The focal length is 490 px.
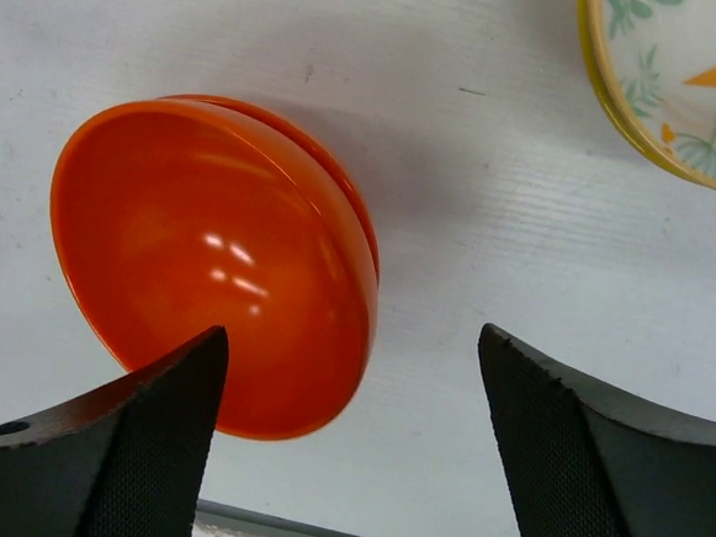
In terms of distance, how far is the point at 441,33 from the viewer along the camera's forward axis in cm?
17.3

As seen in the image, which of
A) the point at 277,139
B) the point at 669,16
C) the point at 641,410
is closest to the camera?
the point at 641,410

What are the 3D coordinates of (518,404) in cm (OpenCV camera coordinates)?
(3.8, 3.2, 11.4)

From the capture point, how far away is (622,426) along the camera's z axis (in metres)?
0.07

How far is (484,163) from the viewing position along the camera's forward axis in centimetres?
19.2

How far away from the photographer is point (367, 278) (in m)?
0.13

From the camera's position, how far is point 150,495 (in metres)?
0.09

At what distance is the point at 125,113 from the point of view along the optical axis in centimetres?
12.1

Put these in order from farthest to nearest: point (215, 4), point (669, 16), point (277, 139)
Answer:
point (215, 4) → point (669, 16) → point (277, 139)

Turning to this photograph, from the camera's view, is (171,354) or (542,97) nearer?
(171,354)

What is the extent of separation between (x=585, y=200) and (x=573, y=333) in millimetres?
64

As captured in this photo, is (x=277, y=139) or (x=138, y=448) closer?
(x=138, y=448)

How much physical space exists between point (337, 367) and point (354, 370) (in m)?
0.01

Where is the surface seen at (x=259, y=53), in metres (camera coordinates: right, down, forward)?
(-0.038, -0.082, 0.184)

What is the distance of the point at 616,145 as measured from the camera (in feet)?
0.60

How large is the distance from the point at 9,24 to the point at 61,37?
0.02 m

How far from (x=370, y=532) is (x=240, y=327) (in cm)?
19.2

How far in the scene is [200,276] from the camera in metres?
0.18

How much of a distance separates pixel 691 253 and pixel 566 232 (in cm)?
5.2

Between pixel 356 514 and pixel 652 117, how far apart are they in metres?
0.27

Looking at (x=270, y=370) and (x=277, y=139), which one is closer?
(x=277, y=139)

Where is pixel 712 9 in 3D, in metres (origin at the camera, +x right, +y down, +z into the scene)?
(0.106, -0.077, 0.142)

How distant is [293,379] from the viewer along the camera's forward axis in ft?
0.56
